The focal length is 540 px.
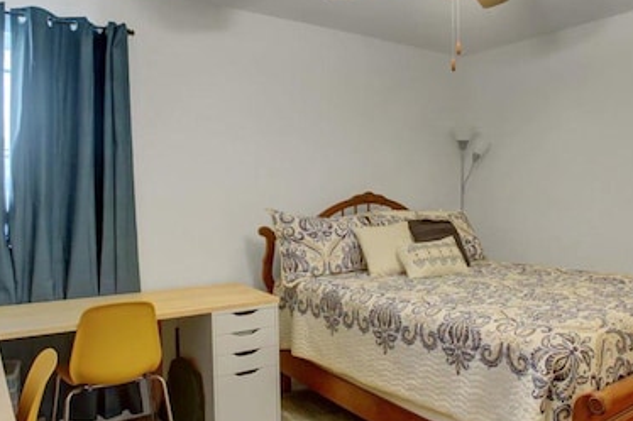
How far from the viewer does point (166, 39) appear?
11.0 feet

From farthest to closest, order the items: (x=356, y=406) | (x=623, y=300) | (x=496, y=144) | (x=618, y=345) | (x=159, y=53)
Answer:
(x=496, y=144) > (x=159, y=53) > (x=356, y=406) > (x=623, y=300) > (x=618, y=345)

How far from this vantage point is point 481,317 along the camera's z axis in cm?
212

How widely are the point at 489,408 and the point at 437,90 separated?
3.22 meters

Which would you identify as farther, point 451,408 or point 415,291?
point 415,291

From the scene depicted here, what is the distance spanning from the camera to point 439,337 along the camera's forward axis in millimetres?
2174

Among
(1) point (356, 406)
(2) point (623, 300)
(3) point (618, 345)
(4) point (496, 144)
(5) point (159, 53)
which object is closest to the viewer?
(3) point (618, 345)

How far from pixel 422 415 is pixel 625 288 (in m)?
1.22

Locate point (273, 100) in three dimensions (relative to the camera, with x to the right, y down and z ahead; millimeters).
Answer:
(-283, -761, 3754)

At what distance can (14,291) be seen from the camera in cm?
290

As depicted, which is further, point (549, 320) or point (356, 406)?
point (356, 406)

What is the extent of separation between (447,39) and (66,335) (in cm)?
333

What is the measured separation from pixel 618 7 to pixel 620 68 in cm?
40

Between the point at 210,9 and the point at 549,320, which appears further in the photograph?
the point at 210,9

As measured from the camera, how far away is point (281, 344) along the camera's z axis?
10.8 feet

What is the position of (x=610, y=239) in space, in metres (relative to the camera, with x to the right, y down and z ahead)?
(2.04, 0.20, 3.53)

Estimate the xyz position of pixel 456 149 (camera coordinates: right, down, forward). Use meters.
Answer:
(1.25, -0.54, 4.67)

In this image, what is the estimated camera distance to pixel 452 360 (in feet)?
6.88

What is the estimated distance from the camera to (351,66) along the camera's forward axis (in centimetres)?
411

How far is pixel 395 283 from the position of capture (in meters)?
2.97

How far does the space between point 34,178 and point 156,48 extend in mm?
1024

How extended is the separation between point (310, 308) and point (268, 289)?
1.85ft

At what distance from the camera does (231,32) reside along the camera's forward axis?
3.58 metres
